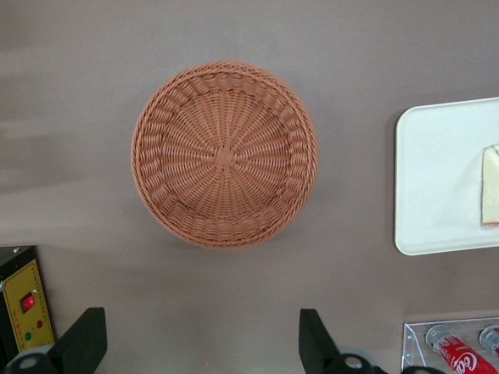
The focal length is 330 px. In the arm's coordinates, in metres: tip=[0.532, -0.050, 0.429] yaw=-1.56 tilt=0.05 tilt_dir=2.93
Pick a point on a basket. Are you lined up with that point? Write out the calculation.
Basket: pixel (224, 154)
Where the gripper would land: (223, 186)
Offset right in the image ~ 0.002 m
Offset up in the image ~ 0.054 m
Image right, in the arm's axes = (cos(yaw), sin(yaw)) = (cos(-1.56), sin(-1.56)) = (0.011, -1.000)
Image up, in the arm's axes = (-sin(yaw), cos(yaw)) = (1.000, 0.011)
Move = offset right * image right + offset up * image up = 0.002 * (0.011, -1.000) + 0.054 * (1.000, 0.011) = (0.054, -0.001) m
Target = tip + move = (0.532, -0.050) + (0.054, -0.001) = (0.586, -0.051) m
Distance to move = sqrt(0.054**2 + (-0.001)**2) = 0.054 m
Lined up (within 0.02 m)? 0.054 >= 0.02, so no
